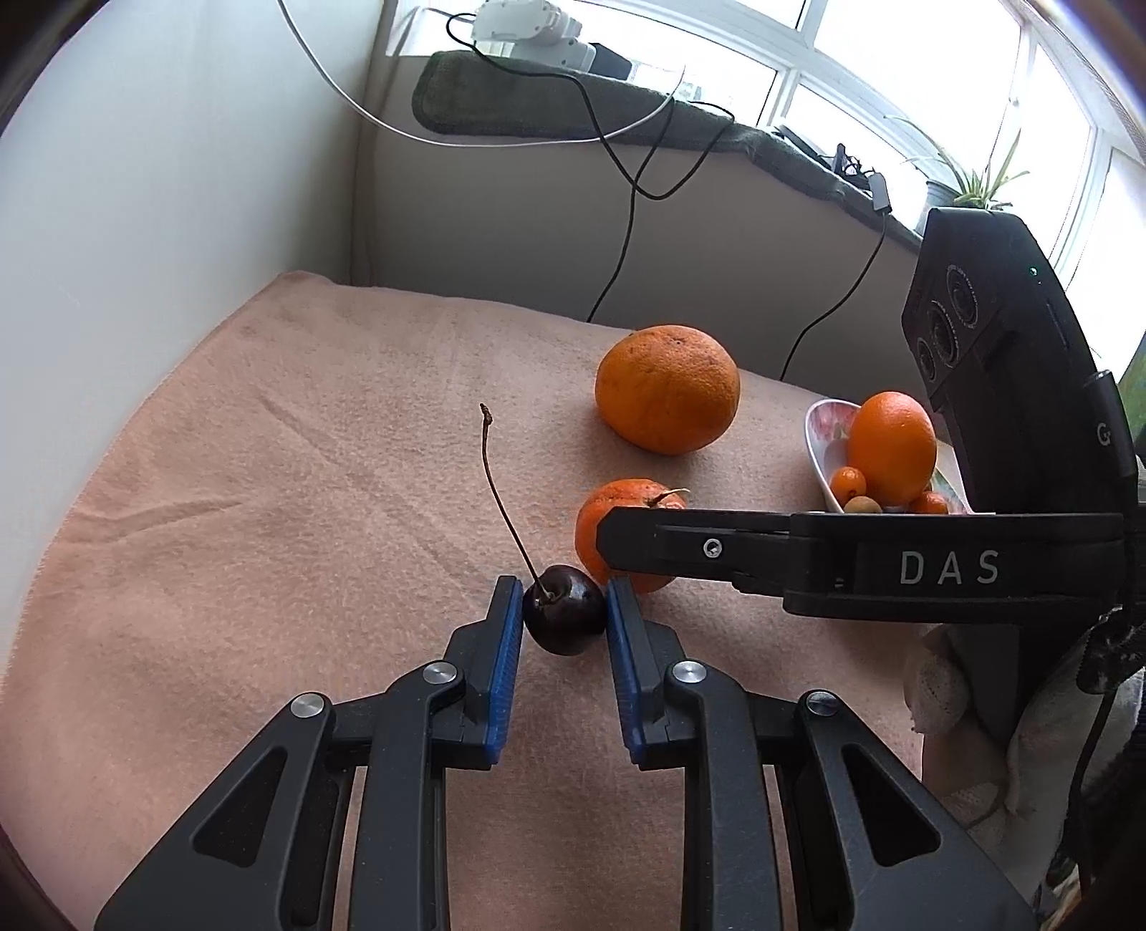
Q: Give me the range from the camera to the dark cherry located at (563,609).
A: 11.1cm.
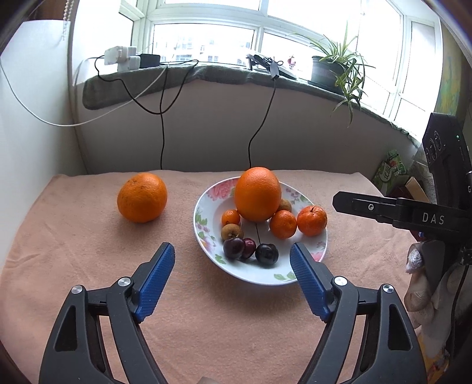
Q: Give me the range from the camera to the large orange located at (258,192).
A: 21.9cm.
